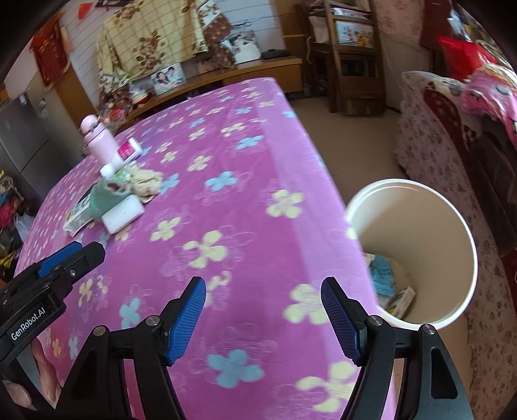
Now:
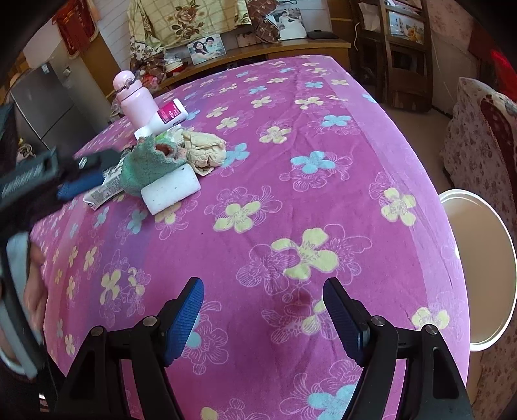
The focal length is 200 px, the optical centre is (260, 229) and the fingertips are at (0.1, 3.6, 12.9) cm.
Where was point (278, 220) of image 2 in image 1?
[190, 228]
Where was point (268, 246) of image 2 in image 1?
[181, 247]
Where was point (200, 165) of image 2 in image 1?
[143, 194]
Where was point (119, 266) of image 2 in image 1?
[91, 275]
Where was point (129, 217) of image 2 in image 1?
[98, 239]
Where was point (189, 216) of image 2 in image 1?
[136, 233]
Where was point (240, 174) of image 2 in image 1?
[171, 198]
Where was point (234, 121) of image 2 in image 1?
[173, 155]
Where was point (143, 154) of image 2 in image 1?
[100, 190]
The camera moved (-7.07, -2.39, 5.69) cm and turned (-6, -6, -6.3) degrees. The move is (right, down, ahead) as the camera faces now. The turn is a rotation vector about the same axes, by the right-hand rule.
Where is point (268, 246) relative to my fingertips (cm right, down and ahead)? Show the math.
In image 1: (181, 247)
Lens distortion: too large to triangulate
Estimated depth ~ 15.7 cm
Right of the camera = (x - centre x) * depth / focal length = (268 - 260) * 15.7 / 200 = 0.6 cm
Down from the camera = (y - centre y) * depth / focal length = (246 - 229) * 15.7 / 200 = 1.3 cm
From the fingertips = (right, down, depth) - fingertips = (0.6, 1.3, 15.7) - (0.1, 3.6, 12.9) = (0.5, -2.3, 2.8) cm
Between the fingers? no
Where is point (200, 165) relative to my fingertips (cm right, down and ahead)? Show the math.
In image 1: (143, 194)
Lens distortion: too large to triangulate
Estimated depth ~ 20.0 cm
Right of the camera ~ -6.5 cm
Down from the camera ~ -6.9 cm
From the fingertips = (right, down, depth) - fingertips = (-6.5, -6.9, 20.0) - (0.1, 3.6, 12.9) = (-6.6, -10.5, 7.1) cm
Between the fingers? no
